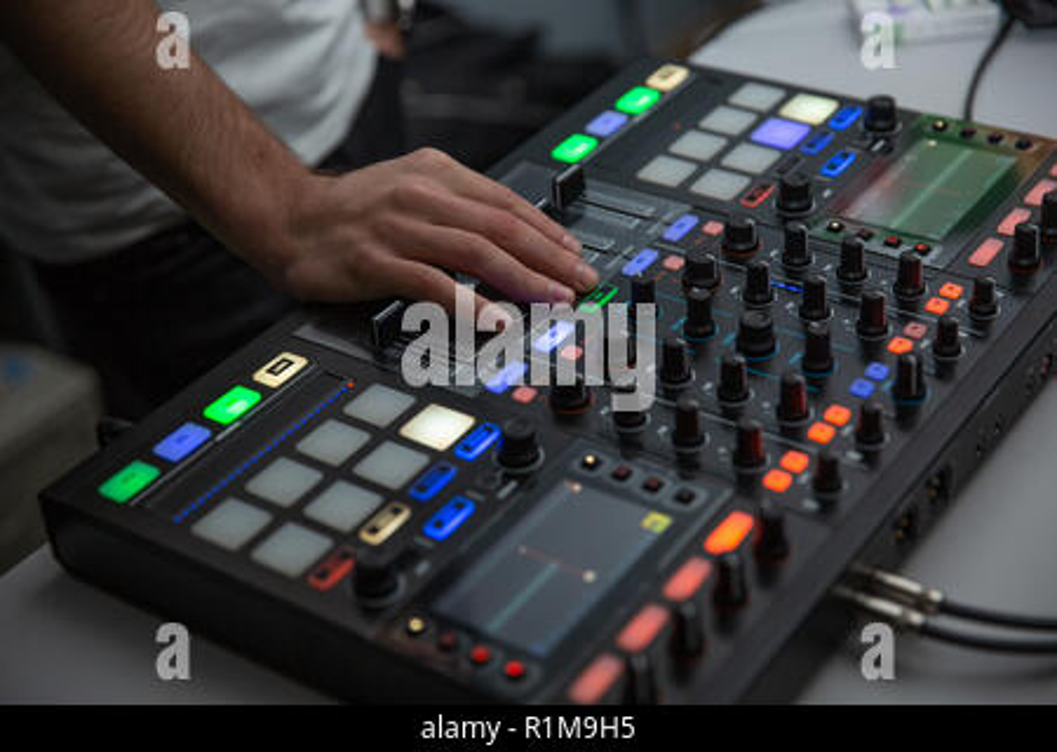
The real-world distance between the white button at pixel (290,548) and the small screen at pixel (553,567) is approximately 11.0 centimeters.
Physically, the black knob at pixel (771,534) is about 2.4 centimeters in length.
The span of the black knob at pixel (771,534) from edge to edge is 1.2 centimeters.
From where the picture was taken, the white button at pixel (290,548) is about 88.0 centimeters away.
